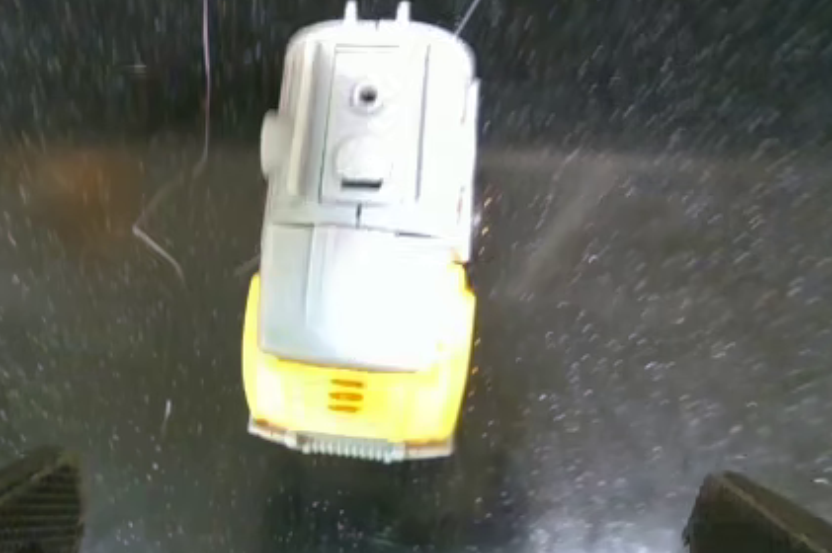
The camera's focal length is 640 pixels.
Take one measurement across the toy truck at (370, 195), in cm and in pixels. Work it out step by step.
Physical span ≈ 10.5 cm
Edges: (346, 456), (387, 21)
Span in the image = √((387 - 346)² + (456 - 21)²) = 437 px
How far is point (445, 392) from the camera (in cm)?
15.5
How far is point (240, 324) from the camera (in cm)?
20.5
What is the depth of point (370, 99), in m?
0.143
